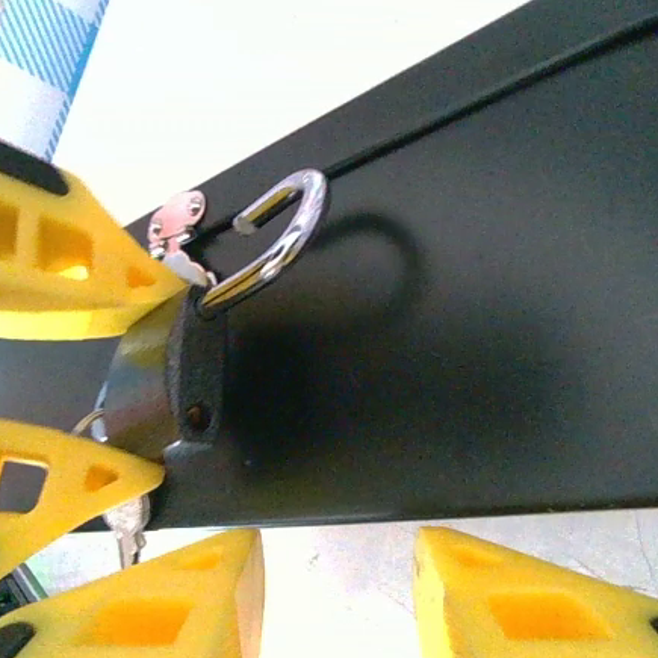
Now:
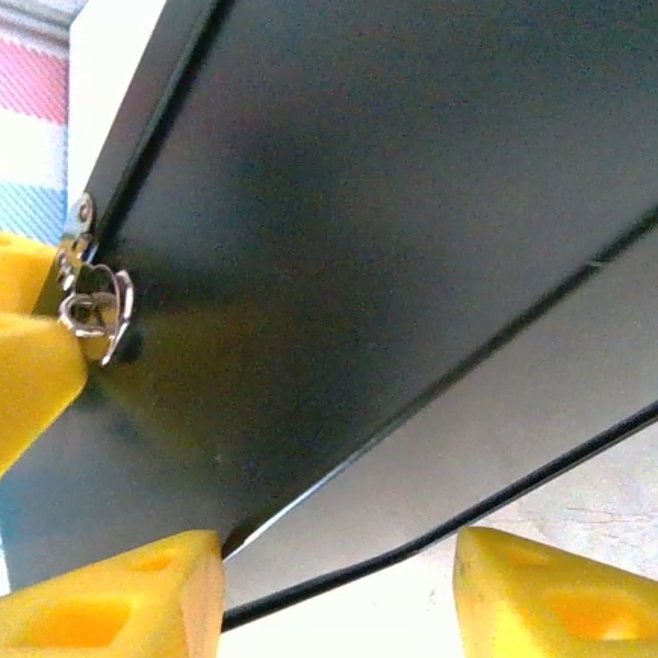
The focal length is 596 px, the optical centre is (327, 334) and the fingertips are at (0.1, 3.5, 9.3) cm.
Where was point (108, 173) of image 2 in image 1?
[229, 193]
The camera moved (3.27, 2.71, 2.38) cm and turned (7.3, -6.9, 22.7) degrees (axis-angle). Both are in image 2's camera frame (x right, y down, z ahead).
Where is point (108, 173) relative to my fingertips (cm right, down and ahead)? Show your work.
Same point in image 1: (229, 193)
Lens distortion: small
Without the rotation = (229, 193) rotated by (-7.3, 6.9, -22.7) degrees = (271, 304)
Shift in x = 271 - 108 = 163 px
Pixels from centre = 271 - 327 = -56 px
Depth = (focal length * move right - pixels from centre * move ahead) / shift = (596 * 3.27 - (-56) * 2.38) / 163 = (1948.92 - (-133.28)) / 163 = 2082.2 / 163 = 12.8 cm
Right of the camera = (x - centre x) * depth / focal length = (108 - 327) * 12.8 / 596 = -4.7 cm
Down from the camera = (y - centre y) * depth / focal length = (173 - 334) * 12.8 / 596 = -3.5 cm
Offset = (right, down, depth) - fingertips = (-4.7, -3.5, 12.8) - (0.1, 3.5, 9.3) = (-4.8, -7.0, 3.5) cm
Between the fingers? no
